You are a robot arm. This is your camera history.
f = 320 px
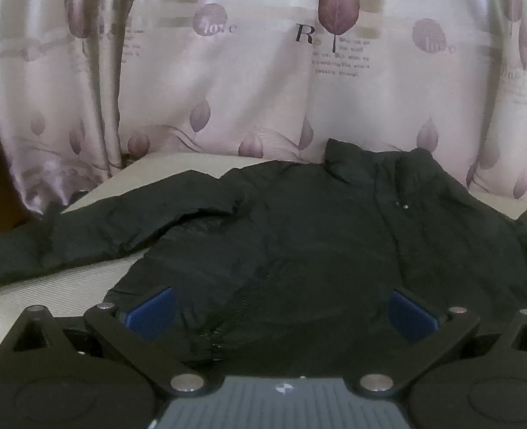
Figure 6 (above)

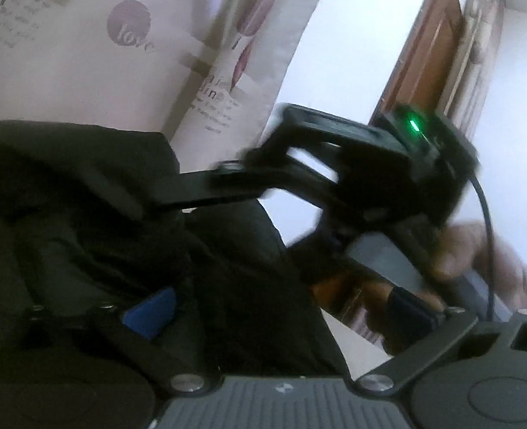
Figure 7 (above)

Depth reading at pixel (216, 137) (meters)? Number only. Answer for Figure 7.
0.611
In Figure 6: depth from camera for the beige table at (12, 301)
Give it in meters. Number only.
0.292
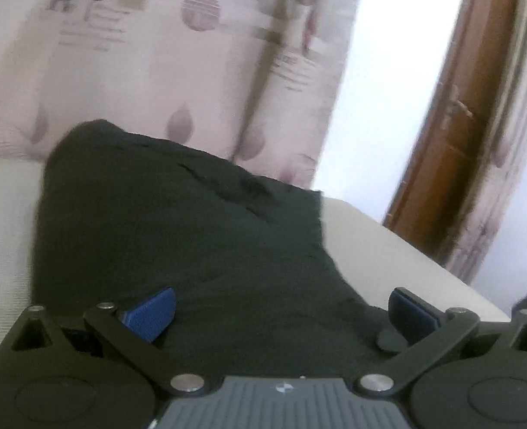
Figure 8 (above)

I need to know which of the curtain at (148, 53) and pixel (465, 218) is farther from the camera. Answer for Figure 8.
pixel (465, 218)
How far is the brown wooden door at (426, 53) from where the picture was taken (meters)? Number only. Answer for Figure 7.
1.124
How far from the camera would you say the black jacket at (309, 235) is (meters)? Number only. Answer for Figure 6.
0.427
